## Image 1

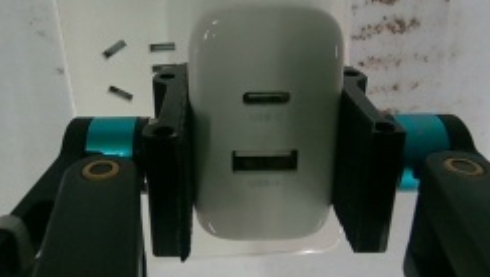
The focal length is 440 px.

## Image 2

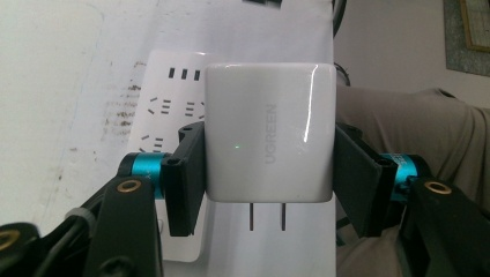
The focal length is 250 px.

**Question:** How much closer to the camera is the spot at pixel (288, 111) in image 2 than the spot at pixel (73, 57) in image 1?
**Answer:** 33 millimetres

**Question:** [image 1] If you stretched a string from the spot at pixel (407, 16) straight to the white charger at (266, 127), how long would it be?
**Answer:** 93 millimetres

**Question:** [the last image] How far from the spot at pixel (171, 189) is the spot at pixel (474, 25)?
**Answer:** 1573 millimetres

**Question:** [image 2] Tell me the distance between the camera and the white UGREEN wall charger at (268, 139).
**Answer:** 94 millimetres

